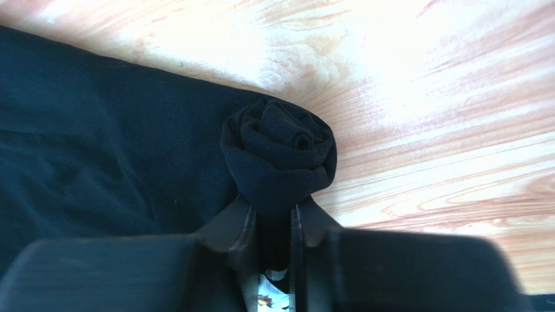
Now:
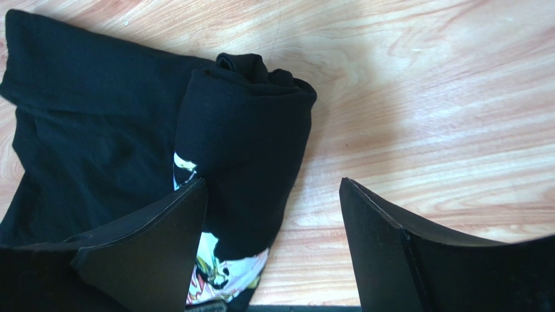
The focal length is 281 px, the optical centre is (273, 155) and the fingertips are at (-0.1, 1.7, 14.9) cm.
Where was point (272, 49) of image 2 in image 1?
[229, 45]
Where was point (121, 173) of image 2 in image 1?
[71, 191]
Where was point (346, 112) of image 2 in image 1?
[320, 114]
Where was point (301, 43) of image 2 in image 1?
[262, 37]
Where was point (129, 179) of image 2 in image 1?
[83, 197]
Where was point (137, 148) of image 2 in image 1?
[85, 167]
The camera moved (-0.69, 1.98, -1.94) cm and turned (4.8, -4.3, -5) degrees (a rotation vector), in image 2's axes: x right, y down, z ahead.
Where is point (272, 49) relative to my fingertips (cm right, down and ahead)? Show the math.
In image 1: (229, 45)
Lens distortion: small
Without the rotation = (229, 45) rotated by (-4.8, 4.3, 5) degrees = (260, 70)
Disparity in y = 70 − 49 = 21 px
Pixels from centre = 70 − 155 = -85 px
Depth = (focal length × move down − pixels from centre × move ahead) ÷ disparity = (281 × 1.98 − (-85) × (-1.94)) ÷ 21 = (556.38 − 164.9) ÷ 21 = 391.48 ÷ 21 = 18.6 cm
Right of the camera = (x − centre x) × depth ÷ focal length = (272 − 273) × 18.6 ÷ 281 = -0.1 cm
Down from the camera = (y − centre y) × depth ÷ focal length = (49 − 155) × 18.6 ÷ 281 = -7.0 cm
Offset = (right, down, depth) − fingertips = (-0.1, -7.0, 18.6) − (-0.1, 1.7, 14.9) = (0.0, -8.7, 3.7) cm
Would the fingertips close on that exact spot? no
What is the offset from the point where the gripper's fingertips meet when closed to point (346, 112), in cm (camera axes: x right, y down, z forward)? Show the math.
In image 1: (320, 114)
Lens distortion: small
Without the rotation = (320, 114) rotated by (-4.8, 4.3, 5) degrees = (344, 143)
Disparity in y = 143 − 112 = 31 px
Pixels from centre = 143 − 155 = -12 px
Depth = (focal length × move down − pixels from centre × move ahead) ÷ disparity = (281 × 1.98 − (-12) × (-1.94)) ÷ 31 = (556.38 − 23.28) ÷ 31 = 533.1 ÷ 31 = 17.2 cm
Right of the camera = (x − centre x) × depth ÷ focal length = (346 − 273) × 17.2 ÷ 281 = 4.5 cm
Down from the camera = (y − centre y) × depth ÷ focal length = (112 − 155) × 17.2 ÷ 281 = -2.6 cm
Offset = (right, down, depth) − fingertips = (4.5, -2.6, 17.2) − (-0.1, 1.7, 14.9) = (4.6, -4.3, 2.3) cm
Would the fingertips close on that exact spot? no
